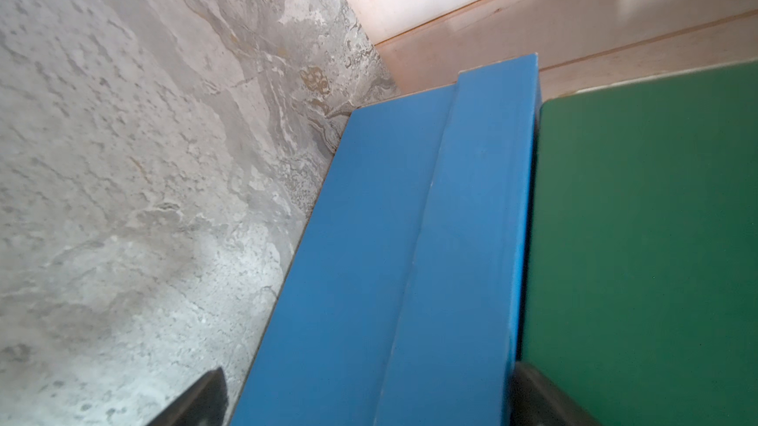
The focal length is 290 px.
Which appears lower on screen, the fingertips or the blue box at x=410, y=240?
the fingertips
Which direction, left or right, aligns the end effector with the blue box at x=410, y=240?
right
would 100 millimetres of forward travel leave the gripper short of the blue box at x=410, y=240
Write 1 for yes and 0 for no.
0
